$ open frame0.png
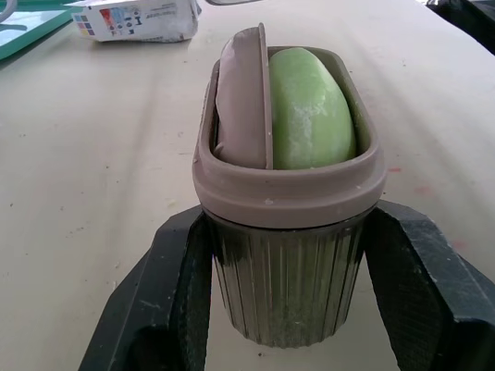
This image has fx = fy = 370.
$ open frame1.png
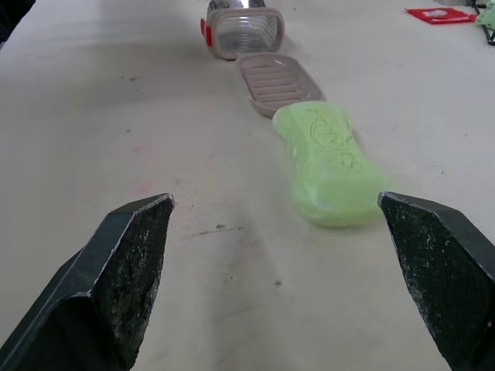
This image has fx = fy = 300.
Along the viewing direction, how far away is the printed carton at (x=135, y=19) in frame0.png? I'd estimate 13.7 inches.
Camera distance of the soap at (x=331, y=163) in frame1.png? It's roughly 5.9 inches from the lens.
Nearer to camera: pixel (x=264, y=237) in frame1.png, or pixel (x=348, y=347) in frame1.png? It's pixel (x=348, y=347) in frame1.png.
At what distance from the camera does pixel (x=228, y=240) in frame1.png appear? About 5.7 inches.
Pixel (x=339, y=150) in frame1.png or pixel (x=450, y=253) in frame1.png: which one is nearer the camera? Pixel (x=450, y=253) in frame1.png is closer to the camera.
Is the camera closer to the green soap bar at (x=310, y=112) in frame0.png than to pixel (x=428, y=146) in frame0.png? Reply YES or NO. YES
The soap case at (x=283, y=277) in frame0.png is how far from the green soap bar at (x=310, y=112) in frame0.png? Somewhere around 1.5 inches.
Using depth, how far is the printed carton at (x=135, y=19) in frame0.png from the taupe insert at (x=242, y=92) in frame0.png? Straight line: 12.7 inches.
